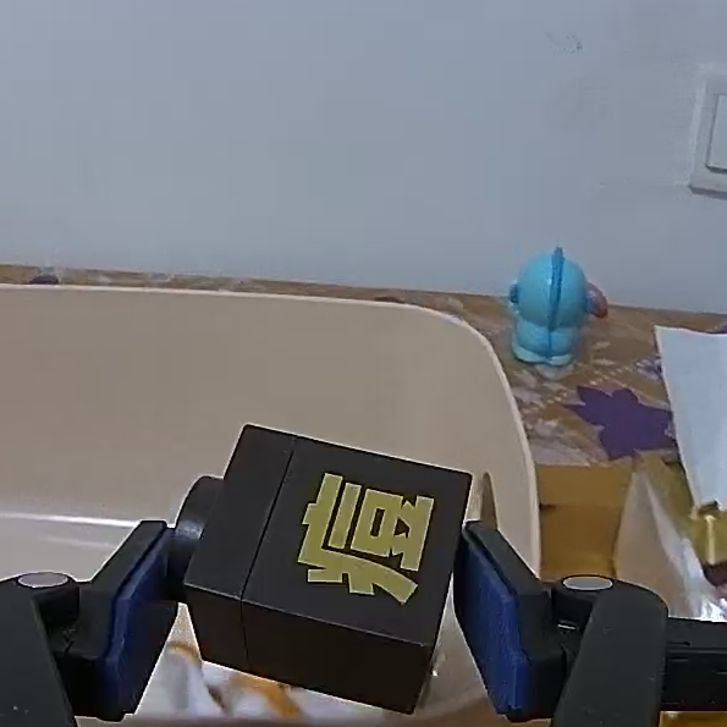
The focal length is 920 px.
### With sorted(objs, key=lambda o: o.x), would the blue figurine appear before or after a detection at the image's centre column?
After

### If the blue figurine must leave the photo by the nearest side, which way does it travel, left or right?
Right

